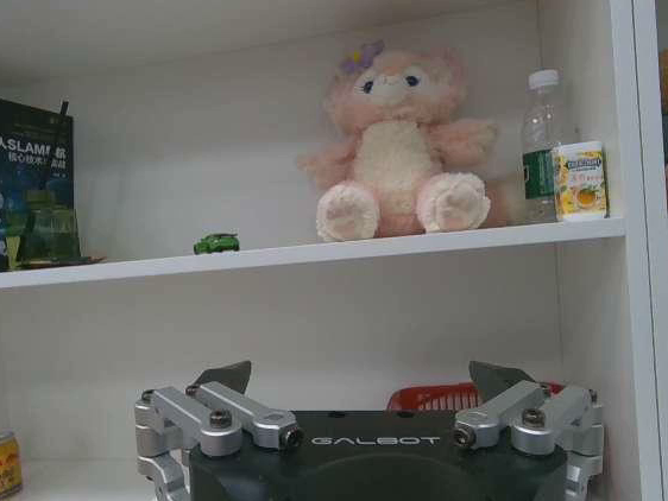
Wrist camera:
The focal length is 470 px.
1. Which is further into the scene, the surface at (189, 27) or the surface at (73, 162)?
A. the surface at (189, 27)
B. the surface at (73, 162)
B
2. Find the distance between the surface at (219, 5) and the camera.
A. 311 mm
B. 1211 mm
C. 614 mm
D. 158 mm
C
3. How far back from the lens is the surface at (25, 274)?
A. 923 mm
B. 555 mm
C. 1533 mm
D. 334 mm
B
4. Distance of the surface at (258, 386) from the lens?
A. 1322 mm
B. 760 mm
B
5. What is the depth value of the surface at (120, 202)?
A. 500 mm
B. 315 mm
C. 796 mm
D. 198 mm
C
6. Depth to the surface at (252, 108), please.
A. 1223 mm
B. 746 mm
B
